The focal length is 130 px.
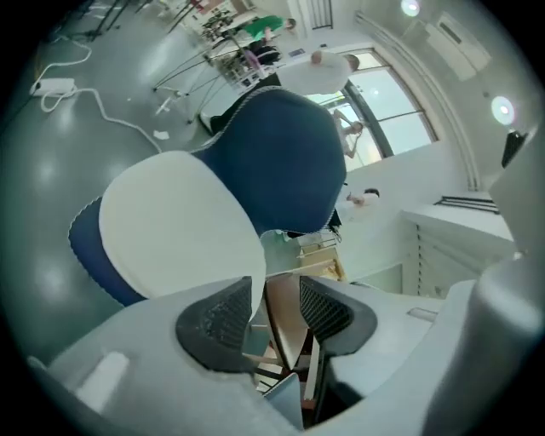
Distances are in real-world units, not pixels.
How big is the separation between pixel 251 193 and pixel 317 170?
0.213 meters

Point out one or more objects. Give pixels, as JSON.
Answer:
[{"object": "cushion", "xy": [174, 226]}]

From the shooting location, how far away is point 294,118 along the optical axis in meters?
0.272

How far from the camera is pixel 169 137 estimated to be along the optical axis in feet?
2.009

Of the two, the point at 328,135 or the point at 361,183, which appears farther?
the point at 361,183

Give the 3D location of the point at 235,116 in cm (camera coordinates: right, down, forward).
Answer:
(-9.3, -24.2, 26.0)

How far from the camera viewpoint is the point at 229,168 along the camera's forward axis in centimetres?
34.7

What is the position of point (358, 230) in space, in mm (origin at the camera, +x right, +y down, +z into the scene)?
(1785, 311, 2404)

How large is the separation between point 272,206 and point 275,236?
151.0 cm

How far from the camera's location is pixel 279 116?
10.25 inches

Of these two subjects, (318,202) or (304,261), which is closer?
(318,202)

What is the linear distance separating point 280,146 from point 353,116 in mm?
3448

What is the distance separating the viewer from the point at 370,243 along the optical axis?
2378mm

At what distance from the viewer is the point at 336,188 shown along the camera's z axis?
16.23 inches

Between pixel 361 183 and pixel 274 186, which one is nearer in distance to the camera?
pixel 274 186

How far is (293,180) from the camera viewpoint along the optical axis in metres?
0.370

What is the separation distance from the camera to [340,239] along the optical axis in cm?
205.1

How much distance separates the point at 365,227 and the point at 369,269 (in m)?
1.062
